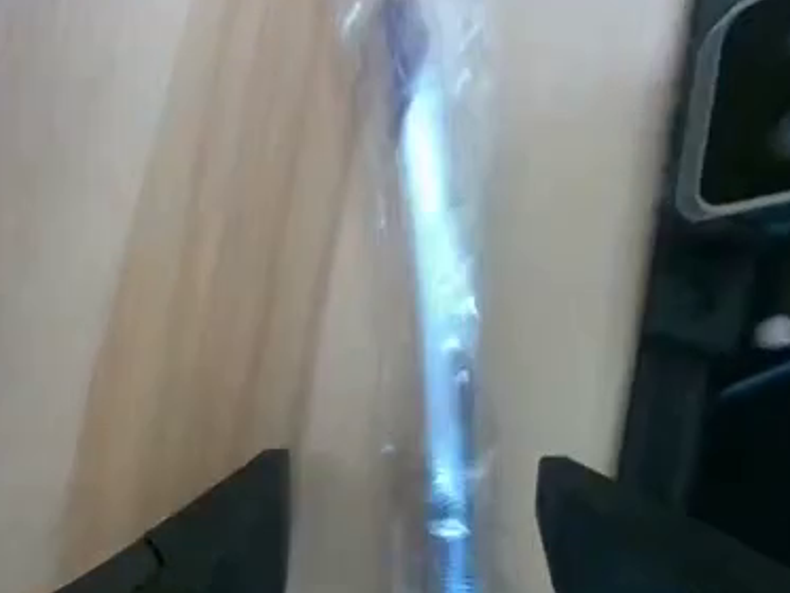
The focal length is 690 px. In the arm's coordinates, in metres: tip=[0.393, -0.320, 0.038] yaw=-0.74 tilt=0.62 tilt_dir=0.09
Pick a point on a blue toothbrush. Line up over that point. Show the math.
Blue toothbrush: at (426, 378)
Going straight down, the gripper lands at: (393, 478)
Gap right in the picture ≈ 0.006 m
Gap up in the picture ≈ 0.017 m
Picture right, in the arm's axes = (cos(yaw), sin(yaw)) = (cos(-0.74), sin(-0.74)) = (0.738, -0.674)
Picture up, in the arm's axes = (-sin(yaw), cos(yaw)) = (0.674, 0.738)
Move = gap right × picture right + gap up × picture up = 0.006 × (0.738, -0.674) + 0.017 × (0.674, 0.738) = (0.016, 0.009) m
New position = tip + move = (0.393, -0.320) + (0.016, 0.009) = (0.409, -0.311) m
Distance to move = √(0.016² + 0.009²) = 0.018 m
Lined up already (within 0.02 m)? 0.018 < 0.02, so yes
